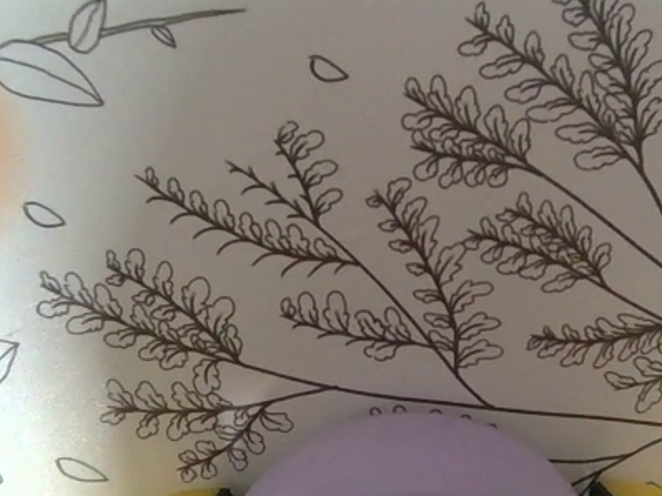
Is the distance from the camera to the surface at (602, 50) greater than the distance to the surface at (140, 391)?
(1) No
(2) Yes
(1) No
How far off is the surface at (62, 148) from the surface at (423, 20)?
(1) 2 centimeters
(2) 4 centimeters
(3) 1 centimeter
(2) 4 centimeters
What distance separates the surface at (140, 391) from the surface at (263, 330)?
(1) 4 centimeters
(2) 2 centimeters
(2) 2 centimeters
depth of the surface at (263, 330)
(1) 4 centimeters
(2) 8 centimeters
(2) 8 centimeters
